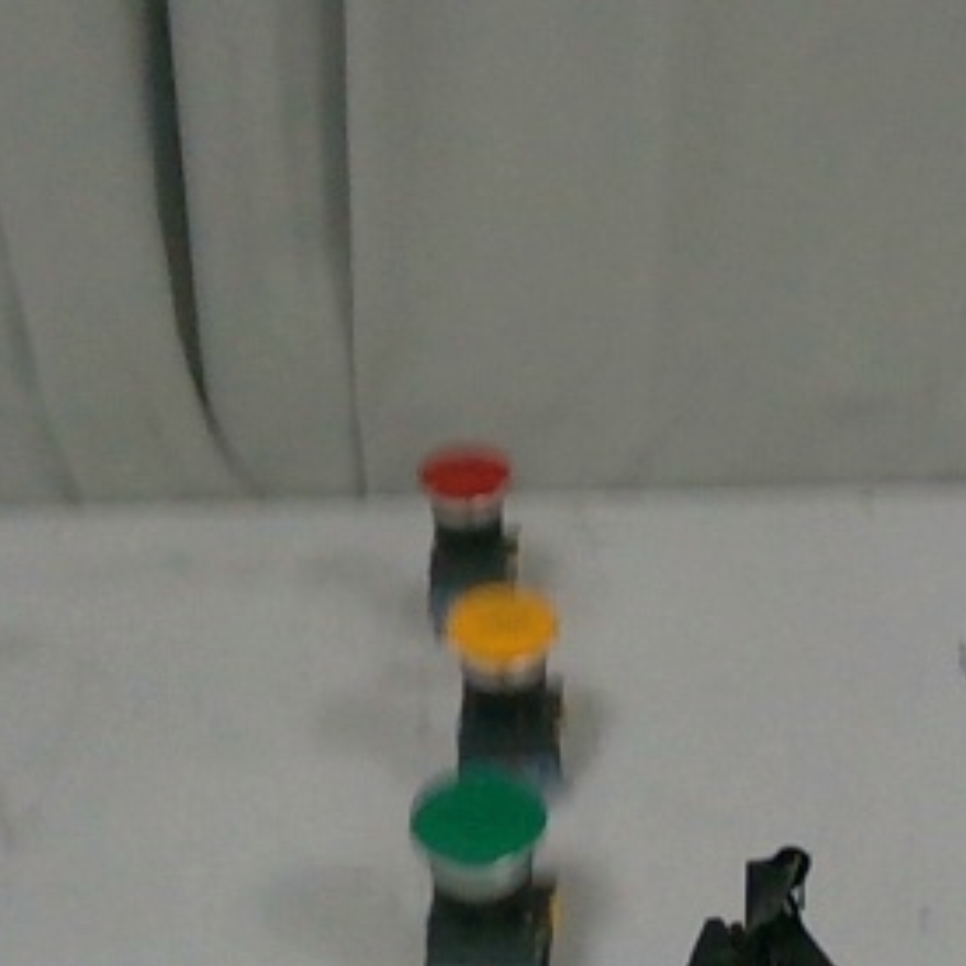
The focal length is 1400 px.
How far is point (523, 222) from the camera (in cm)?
60.1
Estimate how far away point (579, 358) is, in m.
0.647
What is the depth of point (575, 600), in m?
0.627
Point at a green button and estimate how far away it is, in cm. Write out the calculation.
Position in the image: (474, 817)
Opposite edges: (411, 819), (544, 819)
Apparent span = 544 - 411 = 133 px
Real span ~ 3.7 cm
Depth = focal length * real span / apparent span = 1400 * 3.7 / 133 = 38.9 cm
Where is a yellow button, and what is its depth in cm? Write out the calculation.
Position in the image: (502, 624)
Opposite edges: (446, 628), (554, 628)
Apparent span = 554 - 446 = 108 px
Real span ~ 3.7 cm
Depth = focal length * real span / apparent span = 1400 * 3.7 / 108 = 48.0 cm
